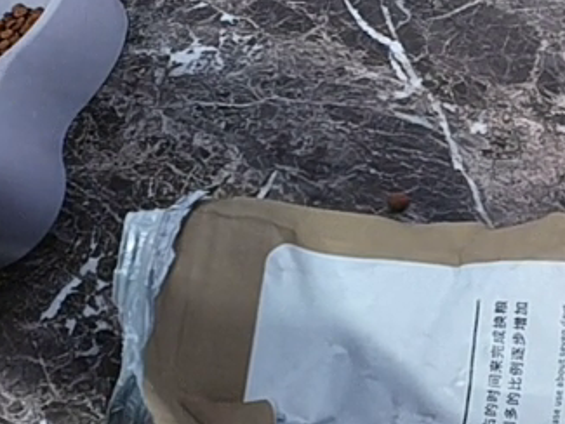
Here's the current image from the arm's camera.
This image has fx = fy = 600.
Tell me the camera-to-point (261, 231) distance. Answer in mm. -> ~159 mm
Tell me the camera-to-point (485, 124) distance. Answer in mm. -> ~277 mm
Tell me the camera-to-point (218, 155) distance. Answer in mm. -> ~288 mm
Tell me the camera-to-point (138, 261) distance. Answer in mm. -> ~152 mm
